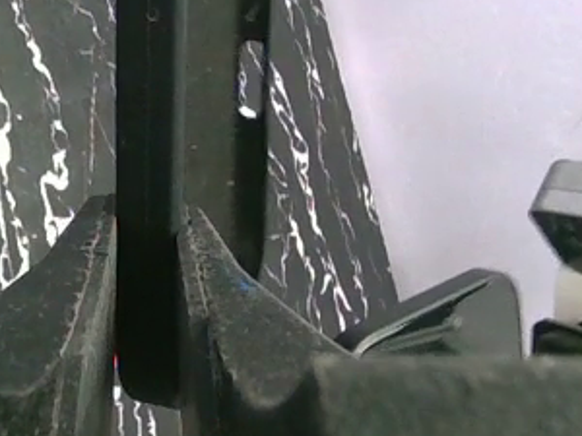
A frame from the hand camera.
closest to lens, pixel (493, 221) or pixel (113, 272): pixel (113, 272)
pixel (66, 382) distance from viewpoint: 6.7 cm
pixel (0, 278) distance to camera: 37.5 cm
